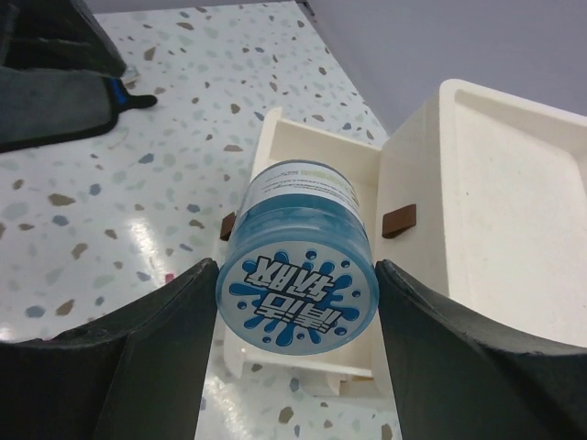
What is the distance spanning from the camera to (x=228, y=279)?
4.94 inches

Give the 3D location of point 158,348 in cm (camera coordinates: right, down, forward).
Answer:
(-3.3, 2.9, 8.4)

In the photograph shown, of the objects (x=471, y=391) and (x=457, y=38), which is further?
(x=457, y=38)

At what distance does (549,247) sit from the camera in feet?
1.00

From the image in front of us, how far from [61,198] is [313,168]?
0.37m

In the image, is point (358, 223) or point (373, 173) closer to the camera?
point (358, 223)

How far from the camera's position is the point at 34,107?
429 millimetres

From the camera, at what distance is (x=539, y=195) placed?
32.7cm

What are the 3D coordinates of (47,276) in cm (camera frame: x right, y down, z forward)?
(-26.2, 5.3, 36.8)

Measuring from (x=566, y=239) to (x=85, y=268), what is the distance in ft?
1.55

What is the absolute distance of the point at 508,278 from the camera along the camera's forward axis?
0.27 meters

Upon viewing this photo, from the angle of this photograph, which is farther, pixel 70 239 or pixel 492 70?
pixel 492 70

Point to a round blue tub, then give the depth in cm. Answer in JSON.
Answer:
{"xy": [298, 252], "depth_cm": 11.8}

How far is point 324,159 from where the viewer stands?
0.42 metres

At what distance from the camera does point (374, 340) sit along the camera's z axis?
31.6cm

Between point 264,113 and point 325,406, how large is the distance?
1.381 ft

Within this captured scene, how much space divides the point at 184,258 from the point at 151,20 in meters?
0.40

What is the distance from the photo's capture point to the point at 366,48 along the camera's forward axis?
658 millimetres
